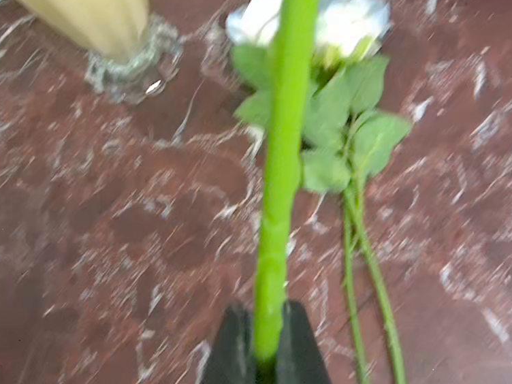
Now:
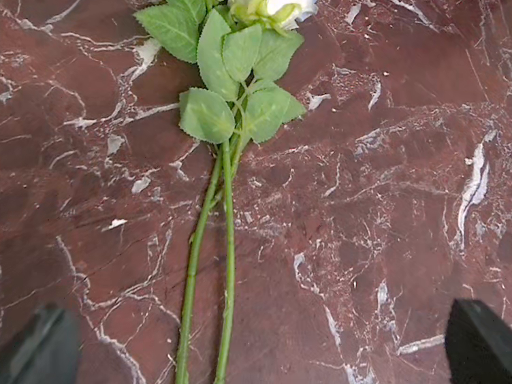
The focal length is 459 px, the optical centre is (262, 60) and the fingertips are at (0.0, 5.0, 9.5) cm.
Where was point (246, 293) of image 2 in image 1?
[405, 317]
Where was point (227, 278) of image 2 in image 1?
[383, 310]
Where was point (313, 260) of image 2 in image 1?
[460, 268]
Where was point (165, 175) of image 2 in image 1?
[305, 233]
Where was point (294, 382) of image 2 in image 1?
out of view
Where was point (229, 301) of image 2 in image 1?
[391, 329]
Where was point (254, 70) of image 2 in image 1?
[351, 108]
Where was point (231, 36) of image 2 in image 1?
[320, 93]
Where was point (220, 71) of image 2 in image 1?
[321, 128]
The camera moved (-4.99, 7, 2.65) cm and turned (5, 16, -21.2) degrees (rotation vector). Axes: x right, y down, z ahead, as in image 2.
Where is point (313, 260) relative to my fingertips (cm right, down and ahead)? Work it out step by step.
Same point in image 1: (460, 268)
Lens distortion: small
Corrected for the turn = (460, 268) rotated by (-5, -16, 21.2) degrees = (237, 340)
Shift in y = 340 − 260 = 80 px
Pixels from centre = 340 − 60 = 280 px
Depth = (focal length × move down − pixels from centre × move ahead) / shift = (459 × 7 − 280 × 2.65) / 80 = (3213 − 742) / 80 = 2471 / 80 = 30.9 cm
Right of the camera ≈ 3.5 cm
Down from the camera ≈ 12.6 cm
From the fingertips = (right, down, depth) − fingertips = (3.5, 12.6, 30.9) − (0.0, 5.0, 9.5) = (3.5, 7.6, 21.4) cm
Between the fingers? no
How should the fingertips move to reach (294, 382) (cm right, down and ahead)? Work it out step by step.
Same point in image 1: out of view, so can't triangulate
Estimated depth ≈ 27.1 cm
Right of the camera ≈ 1.9 cm
Down from the camera ≈ 17.9 cm
From the fingertips = (right, down, depth) − fingertips = (1.9, 17.9, 27.1) − (0.0, 5.0, 9.5) = (1.9, 12.9, 17.6) cm
Between the fingers? no
